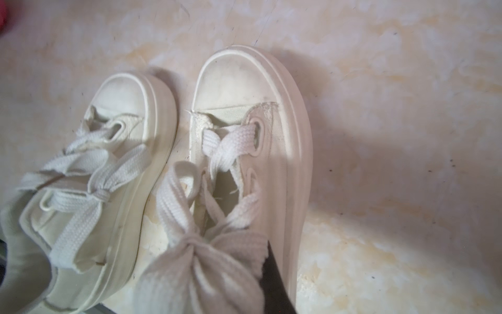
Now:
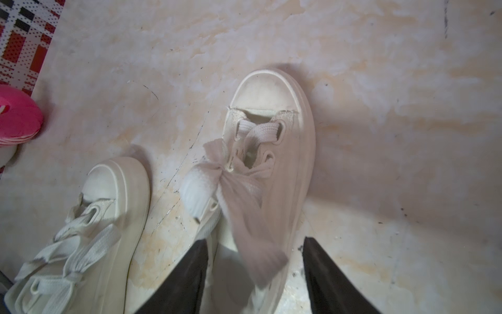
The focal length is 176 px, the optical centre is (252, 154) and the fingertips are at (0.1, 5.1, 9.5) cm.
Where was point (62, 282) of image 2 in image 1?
[87, 199]
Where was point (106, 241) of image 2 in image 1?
[138, 161]
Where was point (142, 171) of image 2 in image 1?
[170, 95]
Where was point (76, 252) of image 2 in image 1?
[103, 168]
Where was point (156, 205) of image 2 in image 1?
[184, 138]
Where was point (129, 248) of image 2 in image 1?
[150, 181]
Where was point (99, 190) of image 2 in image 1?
[123, 104]
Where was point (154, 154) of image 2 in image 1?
[182, 80]
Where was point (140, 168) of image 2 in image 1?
[167, 92]
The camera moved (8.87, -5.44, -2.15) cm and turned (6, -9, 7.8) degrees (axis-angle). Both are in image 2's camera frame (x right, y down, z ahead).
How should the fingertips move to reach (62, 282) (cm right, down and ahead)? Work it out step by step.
Same point in image 1: (87, 199)
Lens distortion: small
With the camera's turn undone = (87, 199) rotated by (-6, 9, -7.8) degrees = (136, 231)
Parallax in x = 136 − 62 = 74 px
Pixels from centre = 136 − 252 = -116 px
Depth = (focal length × move right − pixels from centre × move ahead) / parallax = (176 × 8.87 − (-116) × (-2.15)) / 74 = (1561.12 − 249.4) / 74 = 1311.72 / 74 = 17.7 cm
Right of the camera ≈ -19.2 cm
Down from the camera ≈ 12.0 cm
Offset = (right, down, depth) − fingertips = (-19.2, 12.0, 17.7) − (0.1, 5.1, 9.5) = (-19.3, 6.9, 8.2) cm
Between the fingers? no
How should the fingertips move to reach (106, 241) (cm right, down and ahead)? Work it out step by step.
Same point in image 1: (138, 161)
Lens distortion: small
With the camera's turn undone = (138, 161) rotated by (-6, 9, -7.8) degrees = (176, 191)
Parallax in x = 176 − 106 = 70 px
Pixels from centre = 176 − 252 = -76 px
Depth = (focal length × move right − pixels from centre × move ahead) / parallax = (176 × 8.87 − (-76) × (-2.15)) / 70 = (1561.12 − 163.4) / 70 = 1397.72 / 70 = 20.0 cm
Right of the camera ≈ -16.8 cm
Down from the camera ≈ 9.3 cm
Offset = (right, down, depth) − fingertips = (-16.8, 9.3, 20.0) − (0.1, 5.1, 9.5) = (-16.9, 4.2, 10.5) cm
Between the fingers? no
